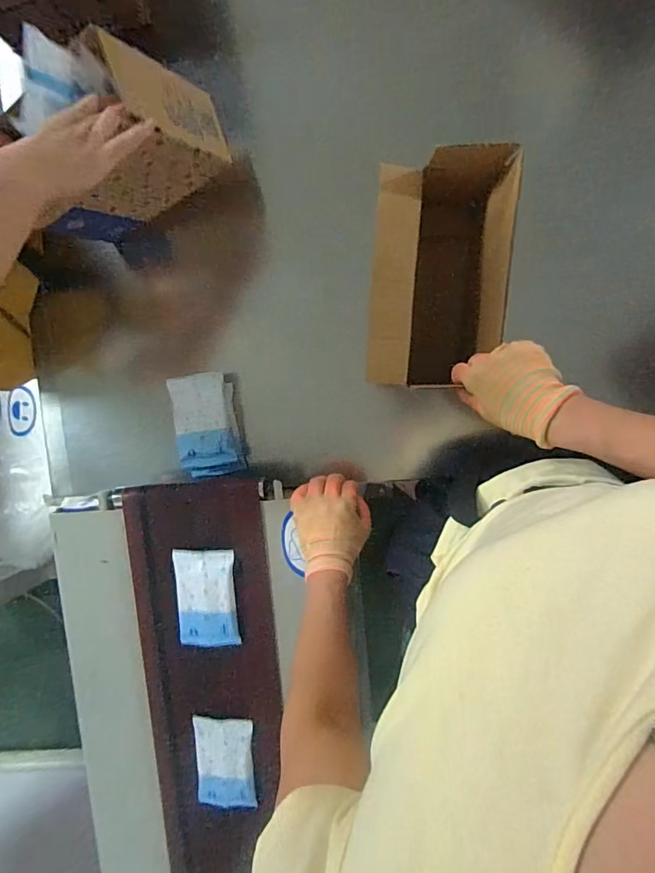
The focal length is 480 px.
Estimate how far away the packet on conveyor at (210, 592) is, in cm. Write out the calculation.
Opposite edges: (202, 550), (210, 648)
Physical span ≈ 13.9 cm
Span in the image = sqrt((210 - 202)^2 + (648 - 550)^2) = 98 px
Depth = focal length * physical span / span in the image = 480 * 13.9 / 98 = 68.1 cm
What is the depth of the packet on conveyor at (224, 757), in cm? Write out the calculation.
Opposite edges: (222, 719), (227, 810)
Physical span ≈ 13.3 cm
Span in the image = sqrt((227 - 222)^2 + (810 - 719)^2) = 91 px
Depth = focal length * physical span / span in the image = 480 * 13.3 / 91 = 70.2 cm
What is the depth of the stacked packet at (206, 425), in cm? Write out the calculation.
Opposite edges: (196, 373), (218, 476)
Physical span ≈ 15.9 cm
Span in the image = sqrt((218 - 196)^2 + (476 - 373)^2) = 105 px
Depth = focal length * physical span / span in the image = 480 * 15.9 / 105 = 72.7 cm
